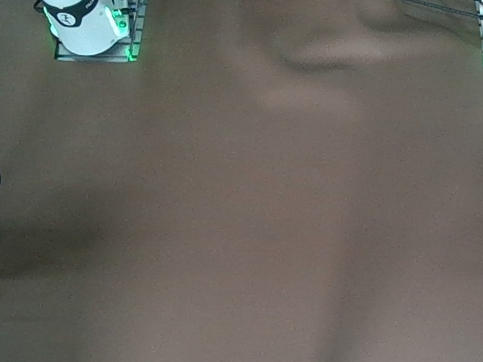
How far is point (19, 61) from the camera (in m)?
1.248
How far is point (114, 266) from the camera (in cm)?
108.9
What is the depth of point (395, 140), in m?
1.183
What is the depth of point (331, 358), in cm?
102.9
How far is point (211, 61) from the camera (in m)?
1.248
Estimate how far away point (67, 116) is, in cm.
120.7
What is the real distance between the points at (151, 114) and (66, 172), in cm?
22.6
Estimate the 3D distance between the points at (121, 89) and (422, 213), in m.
0.745
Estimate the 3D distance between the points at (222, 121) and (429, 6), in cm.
58.8
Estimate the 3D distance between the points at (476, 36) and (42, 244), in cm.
109.3
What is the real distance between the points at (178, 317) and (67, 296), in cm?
23.3
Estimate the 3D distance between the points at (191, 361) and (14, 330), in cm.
35.9
